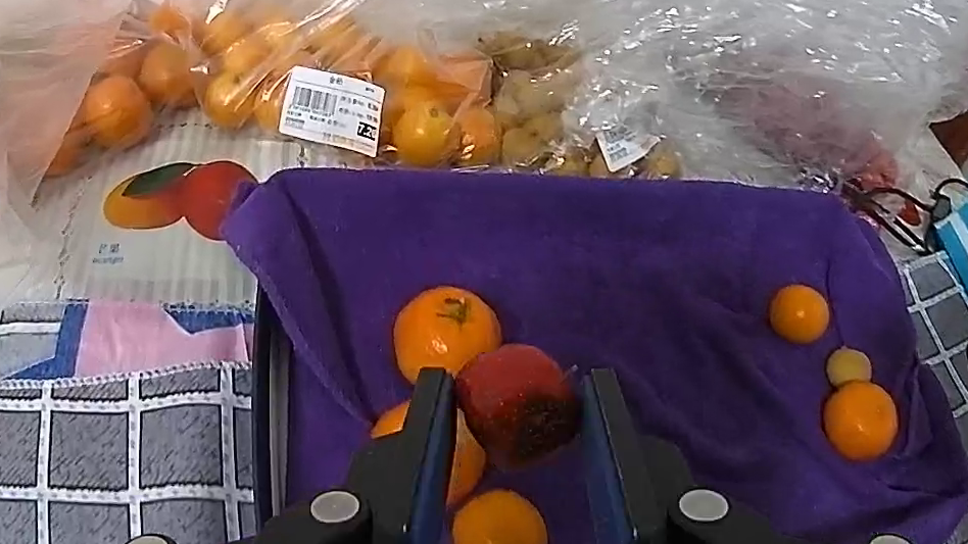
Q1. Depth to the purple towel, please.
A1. Close to 12.5 inches.

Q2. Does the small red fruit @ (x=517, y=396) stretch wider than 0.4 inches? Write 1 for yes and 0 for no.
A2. 1

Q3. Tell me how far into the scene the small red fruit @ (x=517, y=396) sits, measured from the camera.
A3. It's 4.5 inches away.

